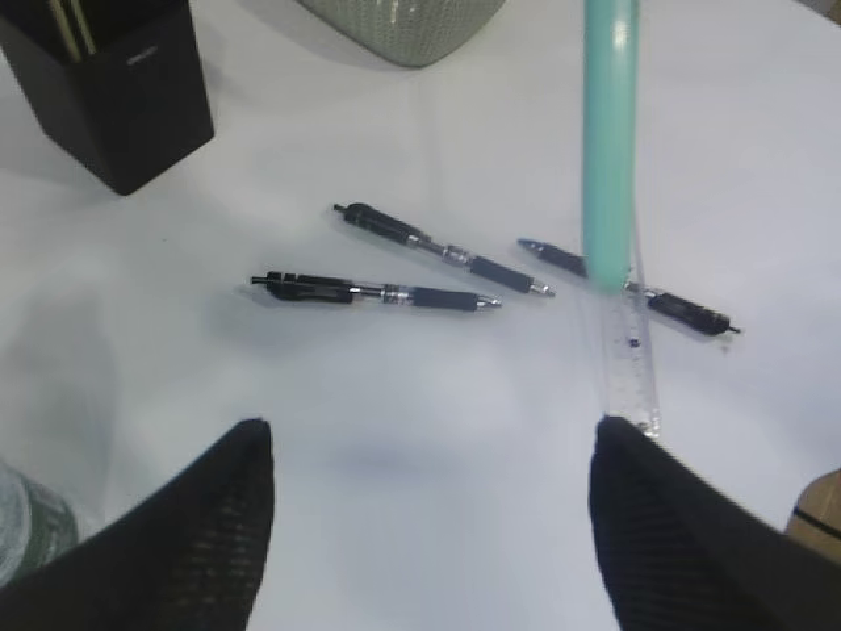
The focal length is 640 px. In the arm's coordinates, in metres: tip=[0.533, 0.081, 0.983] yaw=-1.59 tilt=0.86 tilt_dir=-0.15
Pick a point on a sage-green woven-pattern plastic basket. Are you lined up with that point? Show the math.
Sage-green woven-pattern plastic basket: pixel (413, 33)
Going straight down, the gripper lands at: (357, 568)
Offset right in the image ≈ 0.019 m
Offset up in the image ≈ 0.336 m
Image right, in the arm's axes = (cos(yaw), sin(yaw)) = (cos(-1.59), sin(-1.59)) = (-0.019, -1.000)
Image up, in the arm's axes = (-sin(yaw), cos(yaw)) = (1.000, -0.019)
Move = offset right × image right + offset up × image up = 0.019 × (-0.019, -1.000) + 0.336 × (1.000, -0.019) = (0.336, -0.025) m
New position = tip + move = (0.533, 0.081) + (0.336, -0.025) = (0.869, 0.056) m
Length of the move = √(0.336² + (-0.025)²) = 0.337 m
Lined up (within 0.02 m)? 0.337 ≥ 0.02, so no
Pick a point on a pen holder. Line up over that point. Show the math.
Pen holder: pixel (126, 111)
Going straight down, the gripper lands at: (357, 568)
Offset right in the image ≈ -0.137 m
Offset up in the image ≈ 0.217 m
Image right, in the arm's axes = (cos(yaw), sin(yaw)) = (cos(-1.59), sin(-1.59)) = (-0.019, -1.000)
Image up, in the arm's axes = (-sin(yaw), cos(yaw)) = (1.000, -0.019)
Move = offset right × image right + offset up × image up = -0.137 × (-0.019, -1.000) + 0.217 × (1.000, -0.019) = (0.220, 0.133) m
New position = tip + move = (0.533, 0.081) + (0.220, 0.133) = (0.753, 0.214) m
Length of the move = √(0.220² + 0.133²) = 0.257 m
Lined up before moving (within 0.02 m)? 0.257 ≥ 0.02, so no
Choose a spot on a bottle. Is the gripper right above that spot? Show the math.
Bottle: pixel (40, 526)
Going straight down, the gripper lands at: (357, 568)
Offset right in the image ≈ -0.117 m
Offset up in the image ≈ 0.006 m
Image right, in the arm's axes = (cos(yaw), sin(yaw)) = (cos(-1.59), sin(-1.59)) = (-0.019, -1.000)
Image up, in the arm's axes = (-sin(yaw), cos(yaw)) = (1.000, -0.019)
Move = offset right × image right + offset up × image up = -0.117 × (-0.019, -1.000) + 0.006 × (1.000, -0.019) = (0.008, 0.117) m
New position = tip + move = (0.533, 0.081) + (0.008, 0.117) = (0.541, 0.198) m
Length of the move = √(0.008² + 0.117²) = 0.117 m
Lined up (within 0.02 m)? 0.117 ≥ 0.02, so no
